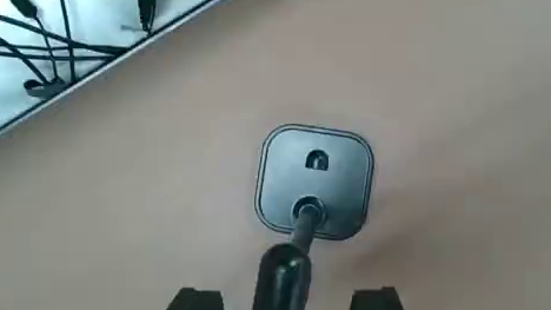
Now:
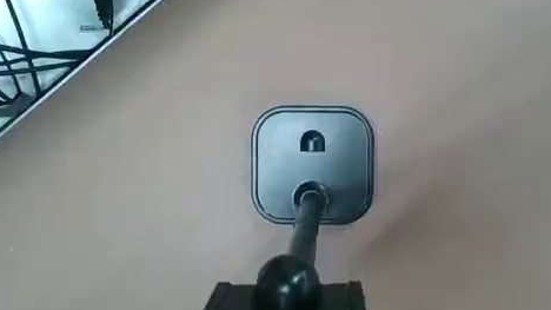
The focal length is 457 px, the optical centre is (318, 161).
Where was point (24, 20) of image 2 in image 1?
[71, 13]
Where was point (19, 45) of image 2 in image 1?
[63, 34]
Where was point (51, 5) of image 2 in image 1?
[98, 2]
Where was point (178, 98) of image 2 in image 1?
[200, 103]
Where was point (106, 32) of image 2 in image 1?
[144, 33]
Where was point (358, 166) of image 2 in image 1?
[356, 188]
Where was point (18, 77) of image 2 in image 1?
[57, 63]
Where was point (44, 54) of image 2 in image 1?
[84, 46]
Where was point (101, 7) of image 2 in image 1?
[144, 12]
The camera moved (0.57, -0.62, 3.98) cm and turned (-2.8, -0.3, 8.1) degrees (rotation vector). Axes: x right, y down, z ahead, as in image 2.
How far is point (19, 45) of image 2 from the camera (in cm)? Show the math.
Match in image 1: (63, 34)
Lens distortion: small
Without the rotation = (63, 34) rotated by (2.8, 0.3, -8.1) degrees = (46, 48)
Disparity in x = 46 - 19 = 27 px
Pixels from centre = 46 - 318 = -272 px
Depth = (focal length * move right - pixels from centre * move ahead) / disparity = (457 * 0.57 - (-272) * 3.98) / 27 = (260.49 - (-1082.56)) / 27 = 1343.05 / 27 = 49.7 cm
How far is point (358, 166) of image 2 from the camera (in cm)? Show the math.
Match in image 1: (356, 188)
Lens distortion: small
Without the rotation = (356, 188) rotated by (2.8, 0.3, -8.1) degrees = (360, 160)
Disparity in y = 160 - 166 = -6 px, too small to triangulate
Estimated depth ~ 46.5 cm
